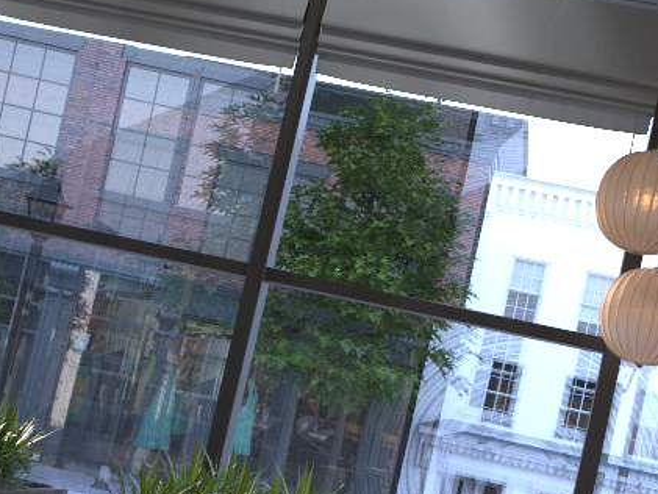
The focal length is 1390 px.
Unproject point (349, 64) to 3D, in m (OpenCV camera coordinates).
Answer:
(0.12, -1.05, 8.11)

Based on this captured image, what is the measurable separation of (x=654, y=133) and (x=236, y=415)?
9.36 feet

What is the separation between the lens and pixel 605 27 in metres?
7.91

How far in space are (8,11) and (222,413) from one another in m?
2.77

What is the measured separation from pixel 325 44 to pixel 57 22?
1645 mm

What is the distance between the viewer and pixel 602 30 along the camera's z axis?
7.91 metres

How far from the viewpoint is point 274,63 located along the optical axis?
8174mm

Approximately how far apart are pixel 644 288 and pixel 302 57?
2.62 meters

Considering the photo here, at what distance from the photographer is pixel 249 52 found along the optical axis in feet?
26.9

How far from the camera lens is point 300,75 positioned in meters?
8.11

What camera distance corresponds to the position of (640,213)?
20.2ft

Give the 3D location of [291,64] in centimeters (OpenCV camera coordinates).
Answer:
(-22, -106, 816)

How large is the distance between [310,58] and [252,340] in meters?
1.66

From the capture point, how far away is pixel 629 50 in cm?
785

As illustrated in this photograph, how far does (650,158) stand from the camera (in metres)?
6.24

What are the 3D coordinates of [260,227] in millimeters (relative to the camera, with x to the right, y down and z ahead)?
(-395, -110, 7997)

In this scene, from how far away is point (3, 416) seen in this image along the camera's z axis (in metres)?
7.32
